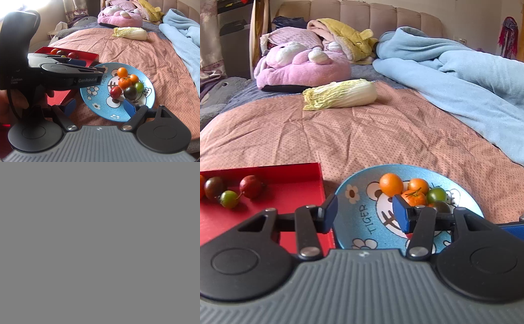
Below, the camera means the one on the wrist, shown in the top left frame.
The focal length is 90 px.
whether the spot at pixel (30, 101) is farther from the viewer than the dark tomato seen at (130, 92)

nope

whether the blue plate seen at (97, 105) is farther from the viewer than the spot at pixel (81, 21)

nope

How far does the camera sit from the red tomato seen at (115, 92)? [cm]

22.6 cm

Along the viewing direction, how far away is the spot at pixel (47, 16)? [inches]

41.6 in

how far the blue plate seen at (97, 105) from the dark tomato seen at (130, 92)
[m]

0.087 m

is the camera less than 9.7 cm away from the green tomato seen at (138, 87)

nope

